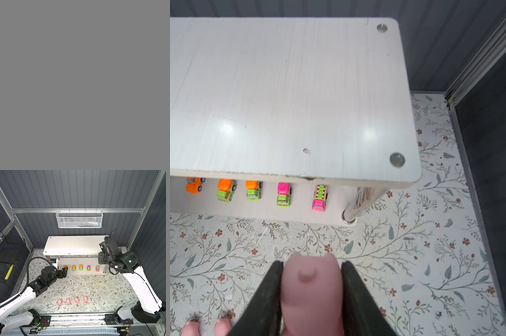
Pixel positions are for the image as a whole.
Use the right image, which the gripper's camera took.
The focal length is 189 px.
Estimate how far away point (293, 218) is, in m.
0.421
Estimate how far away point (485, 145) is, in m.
0.507
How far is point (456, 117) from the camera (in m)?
0.619
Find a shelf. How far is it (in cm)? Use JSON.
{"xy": [228, 87], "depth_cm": 19.7}
